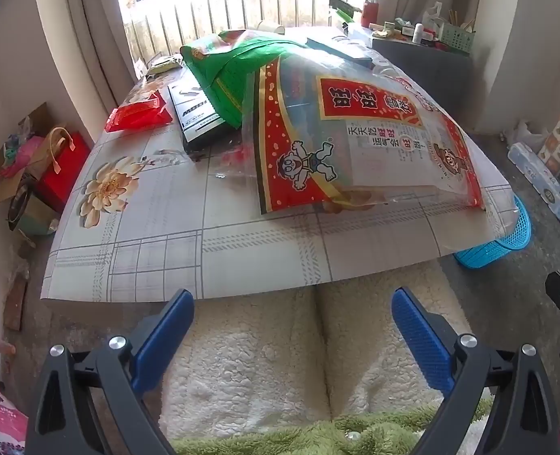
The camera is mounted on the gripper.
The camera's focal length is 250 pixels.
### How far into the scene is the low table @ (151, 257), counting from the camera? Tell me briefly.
It's 208 mm away.

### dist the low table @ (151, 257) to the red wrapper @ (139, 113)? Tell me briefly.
I'd say 239 mm.

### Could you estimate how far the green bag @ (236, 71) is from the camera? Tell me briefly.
228 mm or so.

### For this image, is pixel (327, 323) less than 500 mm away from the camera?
Yes

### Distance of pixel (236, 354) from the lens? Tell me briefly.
Depth: 175 mm.

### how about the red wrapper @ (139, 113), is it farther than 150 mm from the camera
Yes

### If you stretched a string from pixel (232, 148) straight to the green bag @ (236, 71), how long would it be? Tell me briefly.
It comes to 90 mm.

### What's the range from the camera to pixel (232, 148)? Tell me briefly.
276 mm, roughly.

